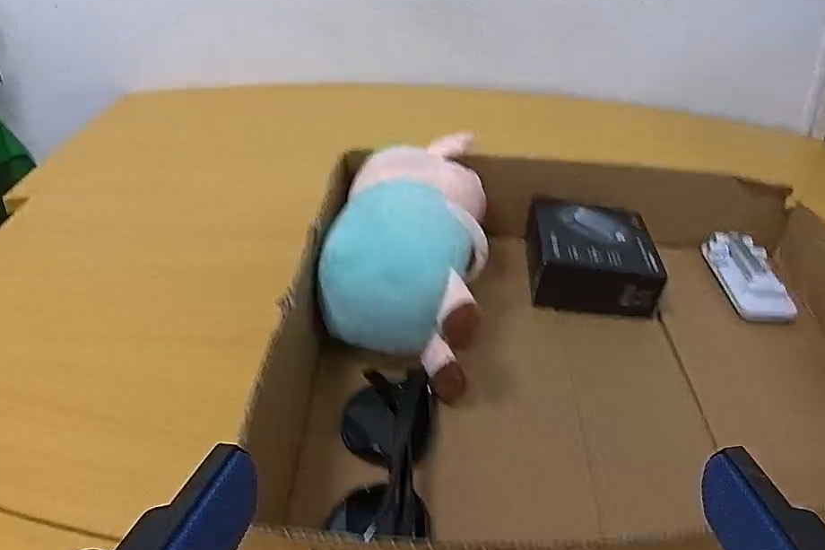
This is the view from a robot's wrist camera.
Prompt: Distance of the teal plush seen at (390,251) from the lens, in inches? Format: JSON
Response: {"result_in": 12.4}

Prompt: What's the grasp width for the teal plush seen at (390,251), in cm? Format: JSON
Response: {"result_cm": 7.8}

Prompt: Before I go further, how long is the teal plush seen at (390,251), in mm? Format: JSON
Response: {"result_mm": 113}

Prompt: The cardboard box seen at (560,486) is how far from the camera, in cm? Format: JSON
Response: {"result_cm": 29.9}

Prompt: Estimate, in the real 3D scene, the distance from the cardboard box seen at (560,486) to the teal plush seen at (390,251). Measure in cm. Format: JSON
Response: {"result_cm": 16.6}

